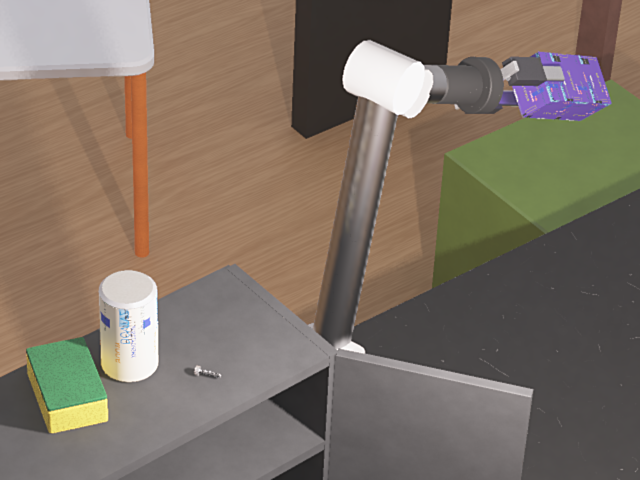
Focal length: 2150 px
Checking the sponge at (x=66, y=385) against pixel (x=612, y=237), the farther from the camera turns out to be pixel (x=612, y=237).
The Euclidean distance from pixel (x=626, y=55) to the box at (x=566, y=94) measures 1.77 m.
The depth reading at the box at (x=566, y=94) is 3.01 m.
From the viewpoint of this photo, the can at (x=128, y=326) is 2.45 m away.
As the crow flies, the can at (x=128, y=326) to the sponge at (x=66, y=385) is 0.10 m.
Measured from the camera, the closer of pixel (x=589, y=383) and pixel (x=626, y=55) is pixel (x=589, y=383).
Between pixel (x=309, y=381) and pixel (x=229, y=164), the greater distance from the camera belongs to pixel (x=229, y=164).
